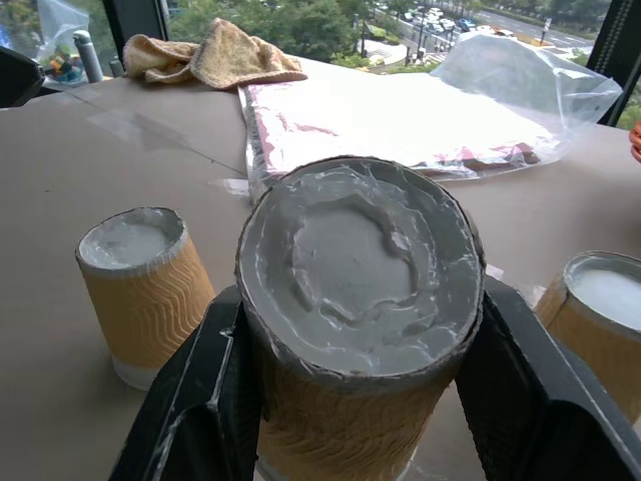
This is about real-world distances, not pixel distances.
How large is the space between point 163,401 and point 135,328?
0.501 ft

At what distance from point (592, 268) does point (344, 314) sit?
16.0 cm

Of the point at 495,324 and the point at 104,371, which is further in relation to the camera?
the point at 104,371

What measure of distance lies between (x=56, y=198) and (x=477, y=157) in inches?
15.96

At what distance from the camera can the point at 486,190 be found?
1.207 ft

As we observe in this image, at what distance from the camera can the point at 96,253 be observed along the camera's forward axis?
192mm

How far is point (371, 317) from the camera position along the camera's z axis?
6.9 centimetres

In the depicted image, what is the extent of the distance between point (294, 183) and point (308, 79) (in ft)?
1.731

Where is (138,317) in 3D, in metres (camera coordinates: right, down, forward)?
(-0.086, 0.038, 0.192)

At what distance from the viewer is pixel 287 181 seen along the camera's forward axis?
0.079 meters

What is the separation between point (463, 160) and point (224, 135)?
265 millimetres

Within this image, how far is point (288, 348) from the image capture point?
0.065 meters

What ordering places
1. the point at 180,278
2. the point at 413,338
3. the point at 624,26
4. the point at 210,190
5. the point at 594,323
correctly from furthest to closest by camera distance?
the point at 624,26 > the point at 210,190 > the point at 180,278 > the point at 594,323 > the point at 413,338

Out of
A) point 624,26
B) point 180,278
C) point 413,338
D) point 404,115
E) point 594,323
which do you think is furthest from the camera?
point 624,26

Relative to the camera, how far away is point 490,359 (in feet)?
0.231

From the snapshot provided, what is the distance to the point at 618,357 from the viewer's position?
0.508ft

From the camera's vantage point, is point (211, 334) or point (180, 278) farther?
point (180, 278)

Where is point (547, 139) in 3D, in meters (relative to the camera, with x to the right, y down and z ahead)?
(0.242, -0.105, 0.412)

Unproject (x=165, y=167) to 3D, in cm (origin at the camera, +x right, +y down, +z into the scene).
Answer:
(-15.6, -7.5, 41.3)

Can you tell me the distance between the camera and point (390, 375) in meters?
0.061

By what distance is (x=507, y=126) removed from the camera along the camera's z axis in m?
0.411

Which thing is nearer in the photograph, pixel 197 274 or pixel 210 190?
pixel 197 274

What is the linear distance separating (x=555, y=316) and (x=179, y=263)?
6.84 inches
